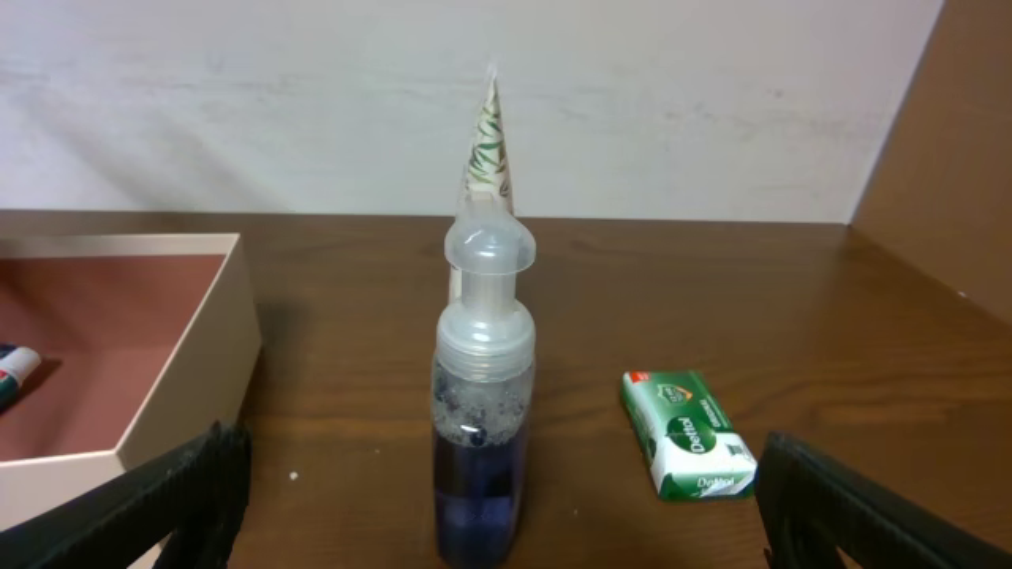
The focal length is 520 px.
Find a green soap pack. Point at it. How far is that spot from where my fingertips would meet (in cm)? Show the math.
Where the fingertips would meet: at (500, 470), depth ≈ 9.5 cm
Green soap pack: at (701, 460), depth ≈ 28.1 cm
Ahead = object depth - fingertip depth = 28.1 - 9.5 = 18.6 cm
Right of the fingertips ≈ 11.0 cm
Down from the fingertips ≈ 6.3 cm
Total distance = √(ahead² + right² + down²) = √(18.6² + 11.0² + 6.3²) = 22.5 cm
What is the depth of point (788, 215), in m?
0.666
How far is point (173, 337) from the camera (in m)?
0.362
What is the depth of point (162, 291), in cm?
33.9
